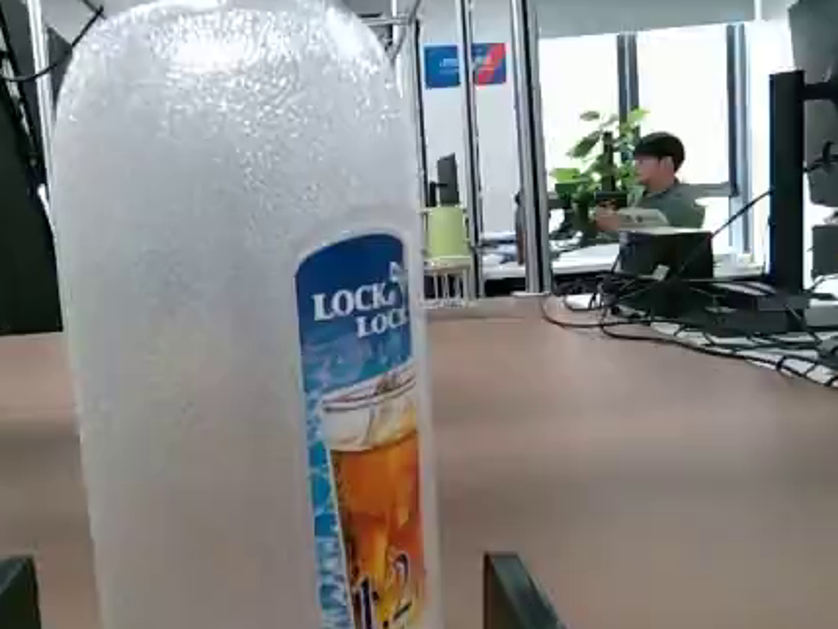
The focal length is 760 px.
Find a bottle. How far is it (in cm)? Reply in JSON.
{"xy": [249, 313], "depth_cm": 15.3}
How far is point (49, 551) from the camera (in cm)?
43.3
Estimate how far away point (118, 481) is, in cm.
16.7
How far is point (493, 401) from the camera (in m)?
0.698
